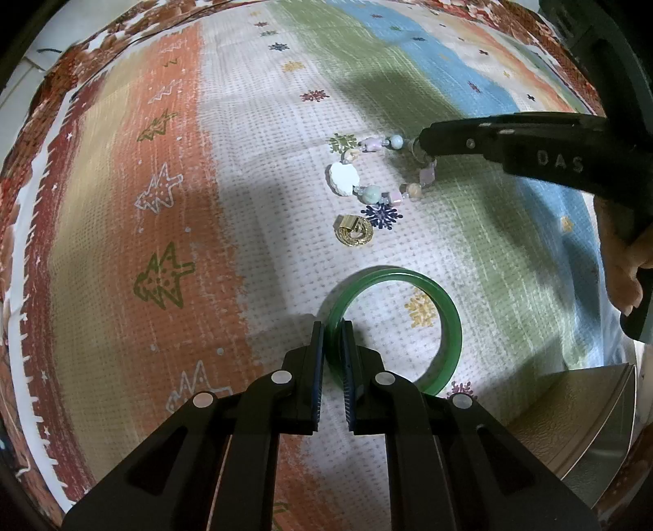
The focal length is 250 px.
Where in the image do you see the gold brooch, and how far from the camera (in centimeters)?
[354,233], 13.7 centimeters

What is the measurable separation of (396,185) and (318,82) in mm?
125

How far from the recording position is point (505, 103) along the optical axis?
0.195 meters

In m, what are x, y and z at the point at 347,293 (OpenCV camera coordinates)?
(0.008, 0.012, 0.126)

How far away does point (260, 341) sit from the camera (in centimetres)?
11.6

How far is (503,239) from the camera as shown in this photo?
0.481 feet

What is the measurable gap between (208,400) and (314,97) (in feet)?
0.681

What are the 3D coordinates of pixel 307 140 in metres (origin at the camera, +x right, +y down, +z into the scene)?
(-0.016, -0.088, 0.154)

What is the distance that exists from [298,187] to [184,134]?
108 mm

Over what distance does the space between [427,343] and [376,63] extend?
10.33 inches

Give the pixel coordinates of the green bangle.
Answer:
(408,286)

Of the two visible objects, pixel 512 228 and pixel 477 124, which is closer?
pixel 477 124

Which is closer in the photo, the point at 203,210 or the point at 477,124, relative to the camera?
the point at 477,124

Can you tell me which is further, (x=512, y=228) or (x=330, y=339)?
(x=512, y=228)

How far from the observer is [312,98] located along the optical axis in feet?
0.546

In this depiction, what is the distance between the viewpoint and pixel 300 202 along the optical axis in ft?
0.458

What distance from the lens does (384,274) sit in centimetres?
13.0

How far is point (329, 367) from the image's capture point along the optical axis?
11.4cm

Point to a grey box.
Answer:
[580,425]

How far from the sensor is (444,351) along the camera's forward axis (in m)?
0.123

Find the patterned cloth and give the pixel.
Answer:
(204, 204)
